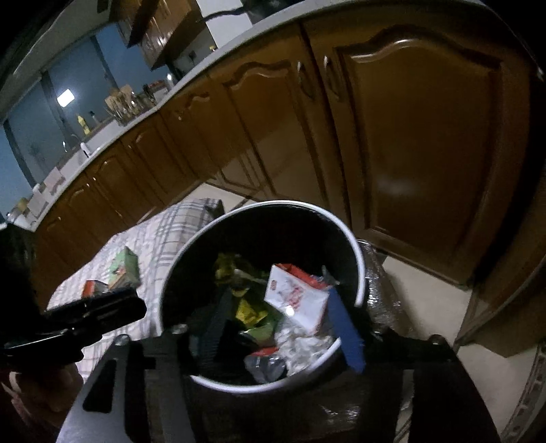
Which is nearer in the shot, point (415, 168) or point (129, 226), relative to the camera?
point (415, 168)

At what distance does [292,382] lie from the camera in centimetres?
10.8

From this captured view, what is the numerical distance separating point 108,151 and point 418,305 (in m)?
1.88

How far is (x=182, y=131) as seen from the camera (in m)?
1.14

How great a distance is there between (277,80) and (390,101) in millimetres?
302

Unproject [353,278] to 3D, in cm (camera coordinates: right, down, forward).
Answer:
(6.5, 3.9, 16.7)

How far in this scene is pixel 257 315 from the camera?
258 millimetres

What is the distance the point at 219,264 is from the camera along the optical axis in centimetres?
25.3

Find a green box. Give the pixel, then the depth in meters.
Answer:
(125,269), 0.253 meters

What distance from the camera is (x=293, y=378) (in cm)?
10.9

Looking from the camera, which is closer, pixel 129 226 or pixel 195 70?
pixel 195 70

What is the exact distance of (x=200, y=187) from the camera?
5.151 feet

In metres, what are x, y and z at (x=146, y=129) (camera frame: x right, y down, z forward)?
(-0.941, -0.752, 1.171)

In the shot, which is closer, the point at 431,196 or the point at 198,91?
the point at 431,196

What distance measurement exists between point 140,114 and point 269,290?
6.421ft

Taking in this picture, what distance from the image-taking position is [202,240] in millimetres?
247

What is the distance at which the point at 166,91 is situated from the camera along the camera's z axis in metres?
1.42

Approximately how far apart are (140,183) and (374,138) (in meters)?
1.51
